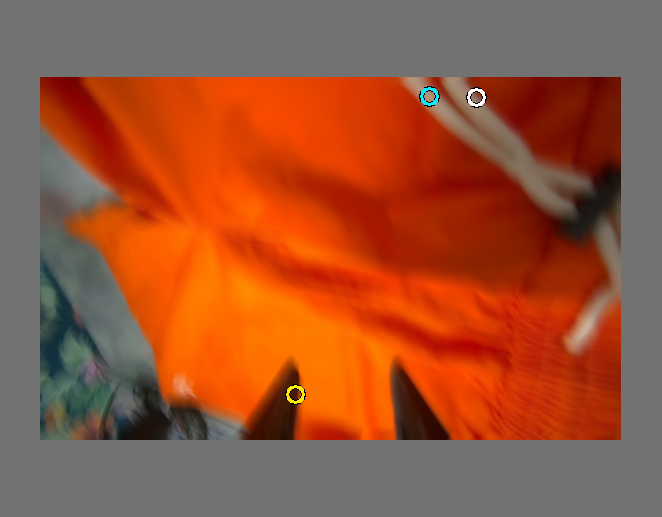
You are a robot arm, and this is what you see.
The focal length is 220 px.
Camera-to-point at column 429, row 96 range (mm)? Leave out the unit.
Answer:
89
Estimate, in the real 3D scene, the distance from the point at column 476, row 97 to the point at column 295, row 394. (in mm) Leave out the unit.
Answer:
131
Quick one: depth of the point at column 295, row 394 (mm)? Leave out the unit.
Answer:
82
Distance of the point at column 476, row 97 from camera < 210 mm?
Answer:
yep
